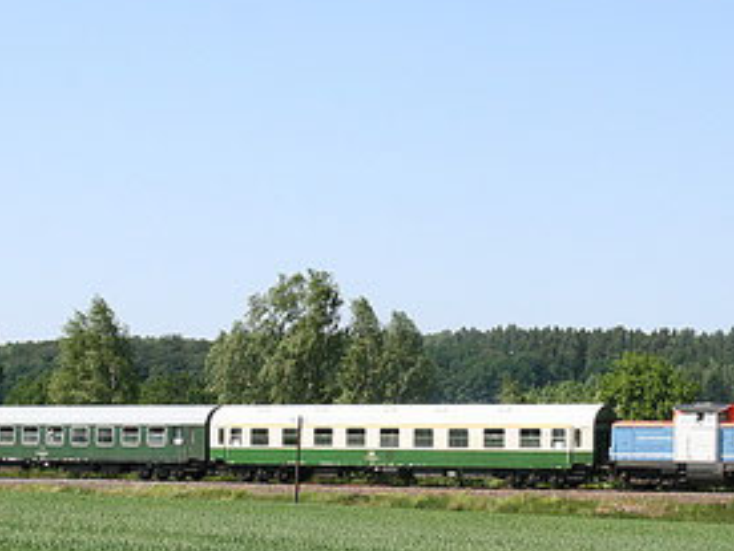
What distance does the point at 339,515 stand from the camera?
54.1m

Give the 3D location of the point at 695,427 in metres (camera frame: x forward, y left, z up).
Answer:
(64.47, -13.00, -6.00)

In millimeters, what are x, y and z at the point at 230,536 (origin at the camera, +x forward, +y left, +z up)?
(39909, 3339, -6361)

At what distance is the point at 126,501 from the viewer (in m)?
60.7

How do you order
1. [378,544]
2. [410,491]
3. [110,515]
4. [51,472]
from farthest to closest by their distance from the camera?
1. [51,472]
2. [410,491]
3. [110,515]
4. [378,544]

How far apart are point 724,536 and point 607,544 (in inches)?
308

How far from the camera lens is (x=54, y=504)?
56.4m

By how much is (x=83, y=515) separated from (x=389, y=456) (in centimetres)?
2183

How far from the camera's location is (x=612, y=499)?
192 feet

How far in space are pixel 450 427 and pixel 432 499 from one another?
6660mm

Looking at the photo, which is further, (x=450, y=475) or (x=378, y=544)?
(x=450, y=475)

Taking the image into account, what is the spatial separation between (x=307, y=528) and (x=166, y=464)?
3037 centimetres

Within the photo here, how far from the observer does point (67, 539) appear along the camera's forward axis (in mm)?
36423

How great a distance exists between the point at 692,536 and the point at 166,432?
33302 millimetres

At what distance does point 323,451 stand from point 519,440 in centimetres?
901

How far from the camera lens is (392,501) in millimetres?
62660

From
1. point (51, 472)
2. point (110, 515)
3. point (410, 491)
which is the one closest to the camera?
point (110, 515)

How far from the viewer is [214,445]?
7353 centimetres

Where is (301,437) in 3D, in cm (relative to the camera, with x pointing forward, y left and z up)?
(7038, 279, -698)

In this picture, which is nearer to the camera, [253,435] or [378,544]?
[378,544]

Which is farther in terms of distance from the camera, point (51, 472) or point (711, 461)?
point (51, 472)

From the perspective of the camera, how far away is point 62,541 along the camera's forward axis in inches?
1387

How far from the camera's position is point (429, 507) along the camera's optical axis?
201 ft
